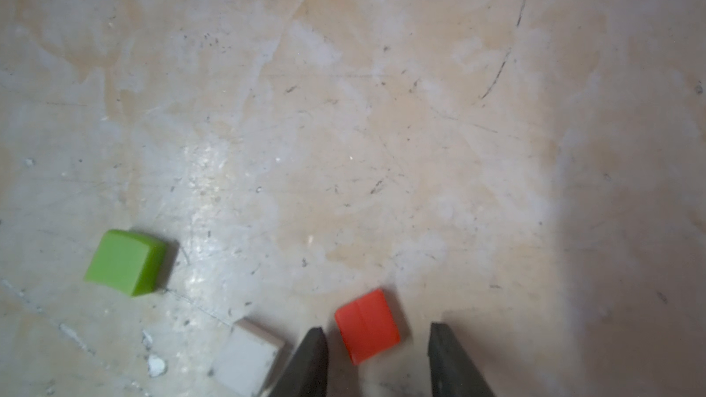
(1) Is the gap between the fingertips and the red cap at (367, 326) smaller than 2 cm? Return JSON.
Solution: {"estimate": true}
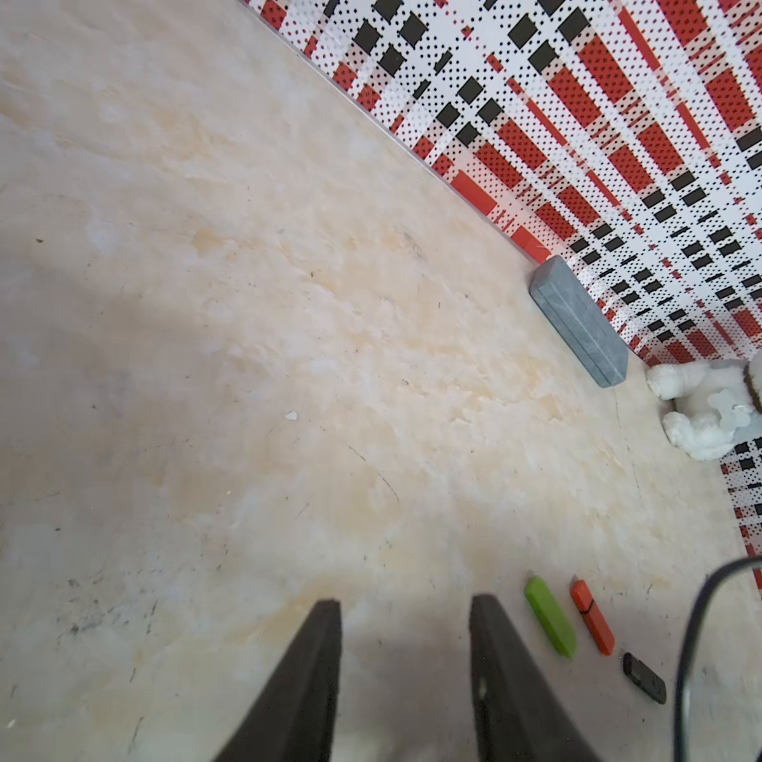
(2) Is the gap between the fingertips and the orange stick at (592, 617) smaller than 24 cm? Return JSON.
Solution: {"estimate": false}
